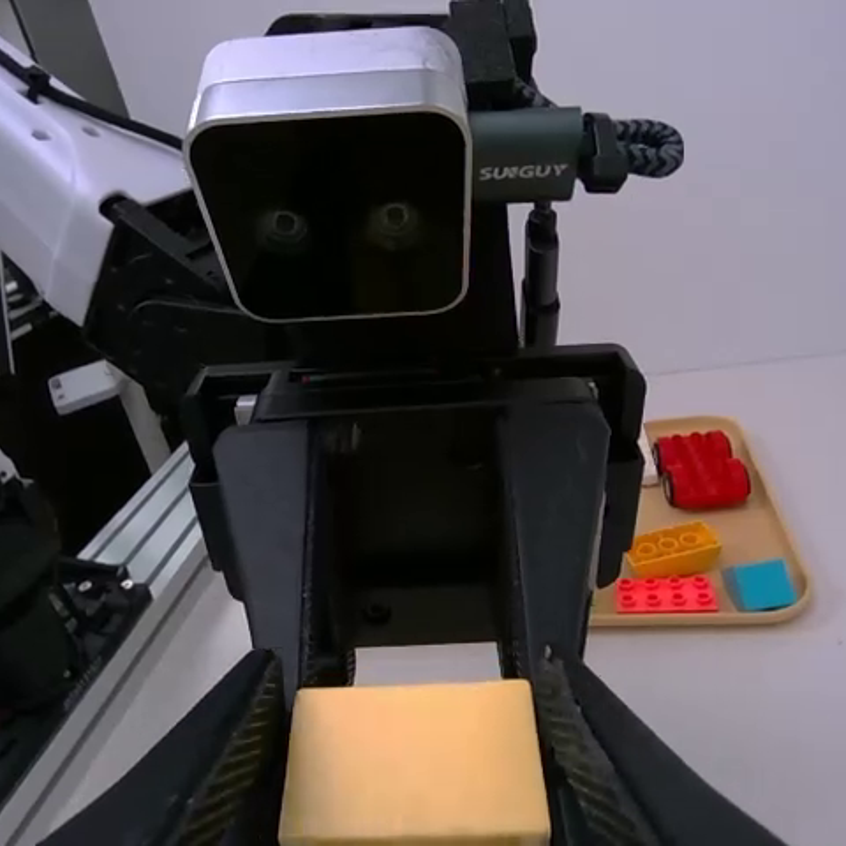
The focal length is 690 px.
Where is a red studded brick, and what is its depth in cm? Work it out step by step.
Pixel: (667, 596)
Edge pixels: (615, 594), (714, 594)
Apparent size = 714 - 615 = 99 px
Physical size: about 6.3 cm
Distance from the camera = focal length * physical size / apparent size = 690 * 6.3 / 99 = 43.9 cm
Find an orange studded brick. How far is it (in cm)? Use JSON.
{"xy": [674, 547], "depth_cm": 49.2}
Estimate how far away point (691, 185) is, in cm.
67.3
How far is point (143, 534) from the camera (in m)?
0.646
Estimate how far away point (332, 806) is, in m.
0.080
